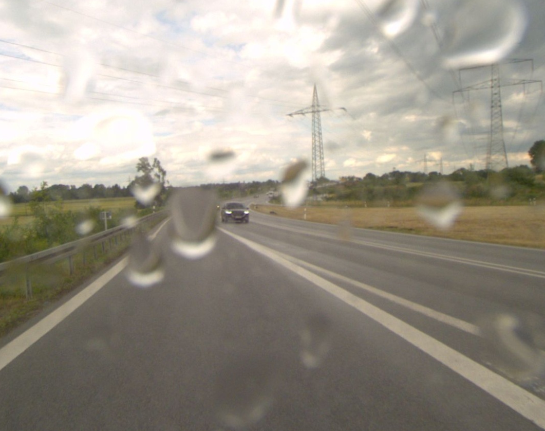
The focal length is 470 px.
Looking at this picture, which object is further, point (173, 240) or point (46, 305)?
point (173, 240)

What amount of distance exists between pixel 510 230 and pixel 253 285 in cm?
1985

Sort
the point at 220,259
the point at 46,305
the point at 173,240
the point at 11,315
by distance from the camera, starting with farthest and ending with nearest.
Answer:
1. the point at 173,240
2. the point at 220,259
3. the point at 46,305
4. the point at 11,315

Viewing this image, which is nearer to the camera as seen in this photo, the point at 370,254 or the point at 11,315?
the point at 11,315

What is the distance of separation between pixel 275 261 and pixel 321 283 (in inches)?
135

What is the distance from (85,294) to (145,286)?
47.7 inches

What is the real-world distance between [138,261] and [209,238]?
25.2ft

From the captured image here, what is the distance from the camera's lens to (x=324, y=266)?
11350 millimetres

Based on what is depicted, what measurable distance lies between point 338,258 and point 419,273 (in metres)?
3.08

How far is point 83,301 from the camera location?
8.02m

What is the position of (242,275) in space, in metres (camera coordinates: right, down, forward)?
(-0.71, 1.31, 10.26)

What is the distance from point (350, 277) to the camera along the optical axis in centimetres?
969

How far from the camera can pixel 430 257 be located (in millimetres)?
13221

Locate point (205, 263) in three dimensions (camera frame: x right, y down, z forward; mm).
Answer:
(-1845, 1268, 12380)

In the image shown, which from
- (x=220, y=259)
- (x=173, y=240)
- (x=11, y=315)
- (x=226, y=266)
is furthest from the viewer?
(x=173, y=240)

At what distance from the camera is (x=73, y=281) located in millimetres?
10164

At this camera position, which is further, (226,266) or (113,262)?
(113,262)

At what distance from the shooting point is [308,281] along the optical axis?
369 inches

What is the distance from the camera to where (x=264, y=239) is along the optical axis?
64.5 feet

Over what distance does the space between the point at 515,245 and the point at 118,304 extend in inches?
559

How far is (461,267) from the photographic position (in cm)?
1126

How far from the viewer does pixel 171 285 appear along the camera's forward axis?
9.31m

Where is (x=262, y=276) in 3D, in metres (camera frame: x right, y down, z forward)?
(-0.26, 1.28, 9.98)
